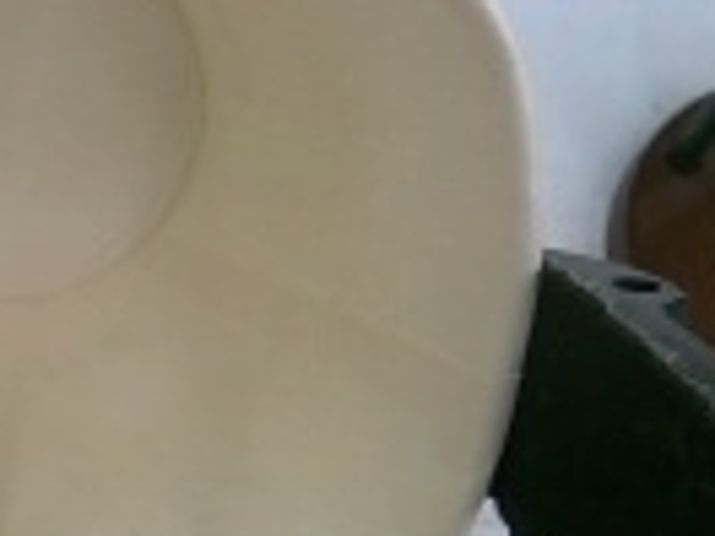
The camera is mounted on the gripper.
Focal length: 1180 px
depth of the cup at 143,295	13.3 centimeters.
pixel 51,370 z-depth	12.5 centimeters.
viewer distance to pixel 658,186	29.7 centimeters.
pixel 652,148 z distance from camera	30.2 centimeters.
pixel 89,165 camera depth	12.9 centimeters.
